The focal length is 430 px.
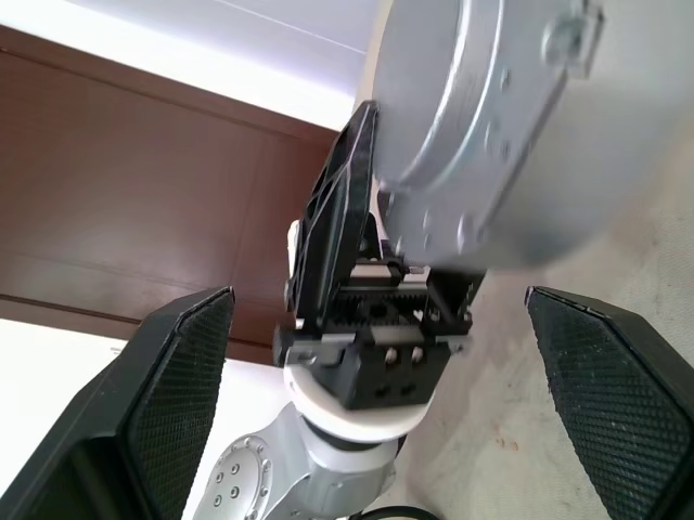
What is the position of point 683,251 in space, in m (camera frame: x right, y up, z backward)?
(0.103, 0.002, -0.127)

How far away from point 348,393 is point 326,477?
68 millimetres

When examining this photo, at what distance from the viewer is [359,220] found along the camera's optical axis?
124 mm

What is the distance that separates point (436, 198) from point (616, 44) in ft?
0.137

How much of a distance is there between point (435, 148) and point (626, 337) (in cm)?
4.9

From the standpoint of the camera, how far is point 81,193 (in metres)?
0.927

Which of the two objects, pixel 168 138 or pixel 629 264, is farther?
pixel 168 138

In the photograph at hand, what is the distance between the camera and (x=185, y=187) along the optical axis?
96.3 centimetres

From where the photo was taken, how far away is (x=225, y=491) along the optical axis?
21.9cm

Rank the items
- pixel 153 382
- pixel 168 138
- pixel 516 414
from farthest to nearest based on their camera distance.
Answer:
pixel 168 138
pixel 516 414
pixel 153 382

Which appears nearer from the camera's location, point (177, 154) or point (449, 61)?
point (449, 61)

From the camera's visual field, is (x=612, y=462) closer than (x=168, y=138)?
Yes

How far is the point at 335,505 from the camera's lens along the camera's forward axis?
206 millimetres

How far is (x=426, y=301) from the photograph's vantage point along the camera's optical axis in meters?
0.158

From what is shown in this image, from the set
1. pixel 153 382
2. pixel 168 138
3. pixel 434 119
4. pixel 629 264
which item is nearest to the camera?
pixel 153 382

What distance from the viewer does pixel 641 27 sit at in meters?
0.075

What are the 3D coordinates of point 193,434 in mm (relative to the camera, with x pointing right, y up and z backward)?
(-26, -31, -76)

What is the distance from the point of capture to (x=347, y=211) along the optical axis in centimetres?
12.2

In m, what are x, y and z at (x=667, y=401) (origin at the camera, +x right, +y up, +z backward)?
(0.047, -0.020, -0.061)

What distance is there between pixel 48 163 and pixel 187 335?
3.463ft

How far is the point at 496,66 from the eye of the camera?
0.077 meters

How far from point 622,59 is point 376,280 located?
3.97 inches
